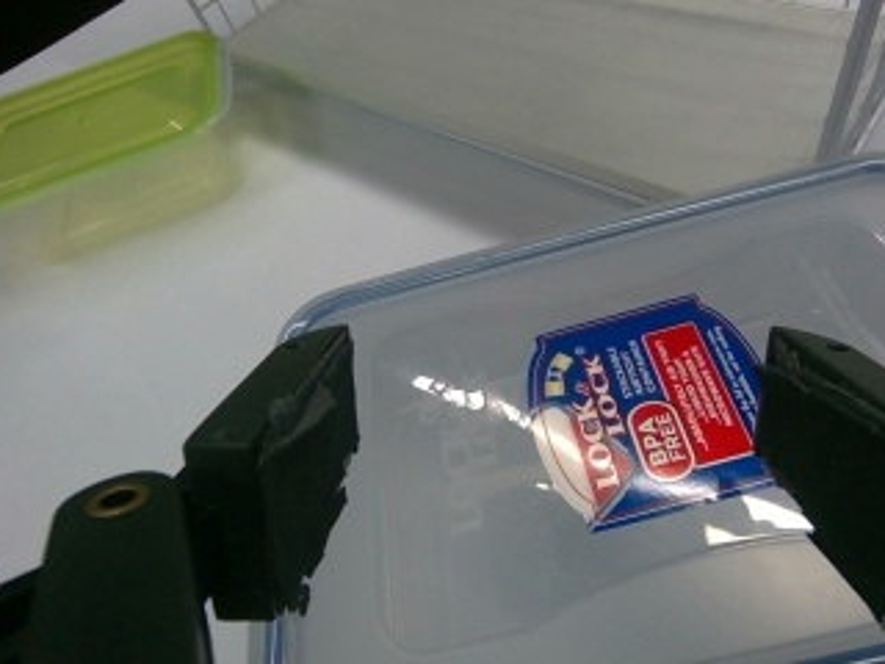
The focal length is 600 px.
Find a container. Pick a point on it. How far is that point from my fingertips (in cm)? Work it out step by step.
Where the fingertips would meet: pixel (552, 366), depth ≈ 11.2 cm
Container: pixel (92, 156), depth ≈ 29.2 cm
Forward = object depth - fingertip depth = 29.2 - 11.2 = 18.0 cm
Right of the fingertips ≈ -21.1 cm
Down from the fingertips ≈ -9.2 cm
Distance = √(forward² + right² + down²) = √(18.0² + (-21.1)² + (-9.2)²) = 29.2 cm
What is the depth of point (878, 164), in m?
0.257
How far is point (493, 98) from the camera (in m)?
0.313
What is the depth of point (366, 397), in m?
0.239
